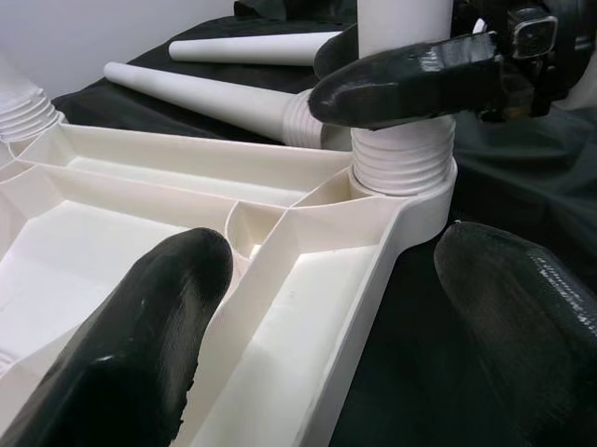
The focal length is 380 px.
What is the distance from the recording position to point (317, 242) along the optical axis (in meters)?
0.200

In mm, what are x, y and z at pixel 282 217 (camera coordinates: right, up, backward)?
(-10, 3, -194)

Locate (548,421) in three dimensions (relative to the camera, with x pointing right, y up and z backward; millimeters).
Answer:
(41, -33, -62)

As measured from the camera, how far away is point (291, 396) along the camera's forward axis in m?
0.149

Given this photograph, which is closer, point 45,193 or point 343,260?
point 343,260

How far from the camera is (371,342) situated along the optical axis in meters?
0.171

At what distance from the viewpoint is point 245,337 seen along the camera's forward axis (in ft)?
0.555

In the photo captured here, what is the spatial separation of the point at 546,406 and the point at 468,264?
0.032m

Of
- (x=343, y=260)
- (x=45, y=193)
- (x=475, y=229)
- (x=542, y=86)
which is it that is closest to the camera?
(x=475, y=229)

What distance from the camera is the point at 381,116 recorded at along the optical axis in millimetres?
130

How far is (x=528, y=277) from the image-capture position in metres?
0.068

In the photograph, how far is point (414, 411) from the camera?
5.68 inches

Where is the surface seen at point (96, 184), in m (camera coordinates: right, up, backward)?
(-0.146, 0.028, -0.267)

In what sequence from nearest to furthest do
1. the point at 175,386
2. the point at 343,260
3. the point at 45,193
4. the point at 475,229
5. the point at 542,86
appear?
the point at 175,386, the point at 475,229, the point at 542,86, the point at 343,260, the point at 45,193

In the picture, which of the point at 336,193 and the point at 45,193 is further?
the point at 45,193

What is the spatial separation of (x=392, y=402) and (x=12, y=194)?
0.998ft

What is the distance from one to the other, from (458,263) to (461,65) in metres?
0.068

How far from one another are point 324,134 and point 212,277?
17.5cm

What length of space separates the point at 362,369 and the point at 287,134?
0.168m

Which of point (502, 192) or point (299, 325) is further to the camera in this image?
point (502, 192)

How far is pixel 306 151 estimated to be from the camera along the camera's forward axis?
213mm

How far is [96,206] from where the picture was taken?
0.282m

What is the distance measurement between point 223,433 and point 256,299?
0.187 ft
